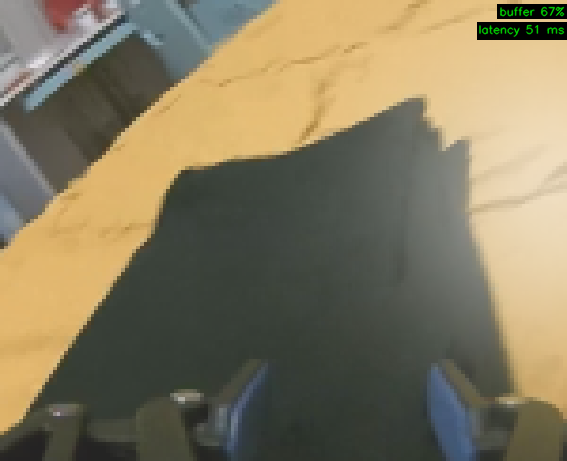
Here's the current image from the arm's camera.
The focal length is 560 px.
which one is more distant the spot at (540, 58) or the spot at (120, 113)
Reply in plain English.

the spot at (120, 113)

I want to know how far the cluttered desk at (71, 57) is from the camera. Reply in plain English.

I'd say 2.068 m.

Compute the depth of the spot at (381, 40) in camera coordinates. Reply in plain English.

I'd estimate 0.635 m.

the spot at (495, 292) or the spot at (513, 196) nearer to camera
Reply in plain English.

Should be the spot at (495, 292).

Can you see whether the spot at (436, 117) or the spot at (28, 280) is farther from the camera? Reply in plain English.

The spot at (28, 280) is more distant.

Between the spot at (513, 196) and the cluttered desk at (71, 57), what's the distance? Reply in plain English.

They're about 2.137 m apart.

